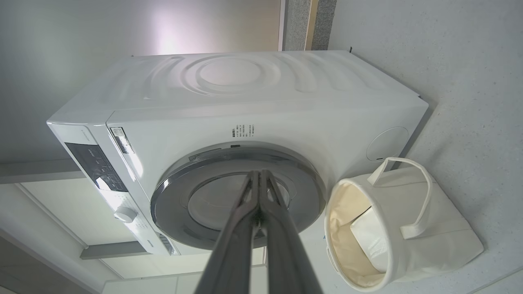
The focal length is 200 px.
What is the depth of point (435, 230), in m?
0.38
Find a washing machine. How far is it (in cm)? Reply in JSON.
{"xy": [182, 121], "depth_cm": 39.3}
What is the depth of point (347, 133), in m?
0.47
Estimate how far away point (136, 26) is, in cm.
108.1
